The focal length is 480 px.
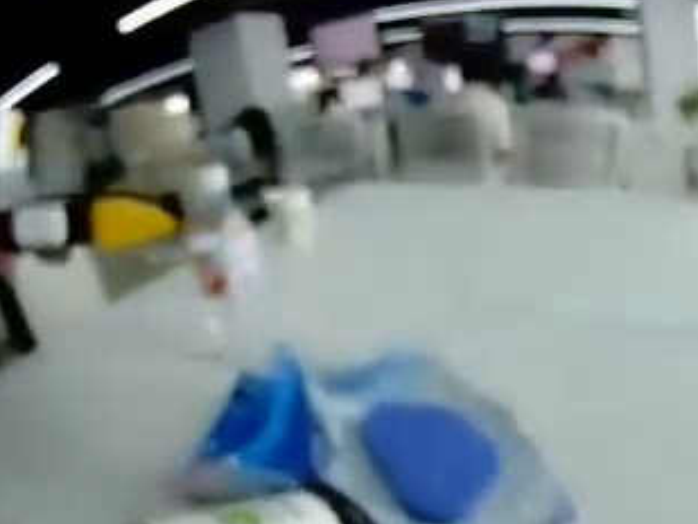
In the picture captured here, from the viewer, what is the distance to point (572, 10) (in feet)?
15.19

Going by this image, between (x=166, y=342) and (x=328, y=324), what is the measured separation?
18.1 cm

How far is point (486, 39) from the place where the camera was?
9.835ft

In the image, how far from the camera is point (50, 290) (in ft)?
5.54

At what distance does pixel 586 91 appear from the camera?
15.689 ft

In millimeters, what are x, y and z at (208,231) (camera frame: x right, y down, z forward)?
(-121, -28, 407)

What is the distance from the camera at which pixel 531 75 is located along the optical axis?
4989 mm

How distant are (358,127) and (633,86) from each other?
144.47 inches

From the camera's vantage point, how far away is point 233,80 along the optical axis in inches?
208.41

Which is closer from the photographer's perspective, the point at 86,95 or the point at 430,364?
the point at 430,364

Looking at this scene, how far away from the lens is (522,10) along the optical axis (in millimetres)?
4813

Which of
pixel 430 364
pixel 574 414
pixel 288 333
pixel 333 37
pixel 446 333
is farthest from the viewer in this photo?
pixel 333 37

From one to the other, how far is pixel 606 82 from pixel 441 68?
9.213 feet

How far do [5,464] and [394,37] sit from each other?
5.76 meters

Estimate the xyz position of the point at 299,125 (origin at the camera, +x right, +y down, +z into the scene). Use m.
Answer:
(-0.293, -0.872, 2.955)

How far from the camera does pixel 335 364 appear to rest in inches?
16.26

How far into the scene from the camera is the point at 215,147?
3262mm

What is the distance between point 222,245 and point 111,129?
5680 millimetres

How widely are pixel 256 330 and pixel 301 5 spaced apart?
5757 millimetres

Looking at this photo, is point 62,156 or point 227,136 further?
point 62,156

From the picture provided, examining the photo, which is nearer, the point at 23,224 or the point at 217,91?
the point at 23,224

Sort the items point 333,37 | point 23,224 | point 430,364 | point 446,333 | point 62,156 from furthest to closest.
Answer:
1. point 62,156
2. point 333,37
3. point 446,333
4. point 430,364
5. point 23,224

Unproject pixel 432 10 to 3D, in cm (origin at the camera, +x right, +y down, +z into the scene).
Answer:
(104.8, -298.2, 506.1)
